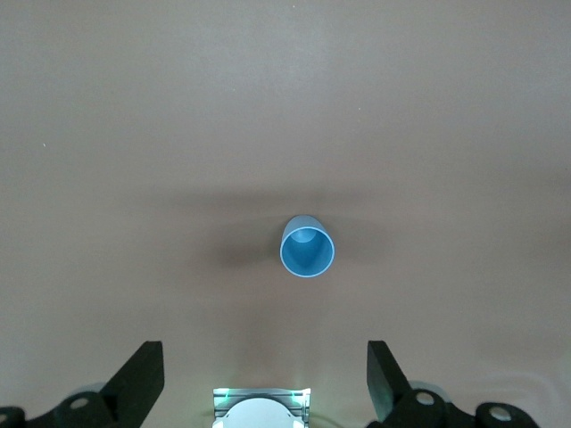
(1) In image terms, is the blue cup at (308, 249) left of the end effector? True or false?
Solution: false
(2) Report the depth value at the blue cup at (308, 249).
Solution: 58.1 cm or so.
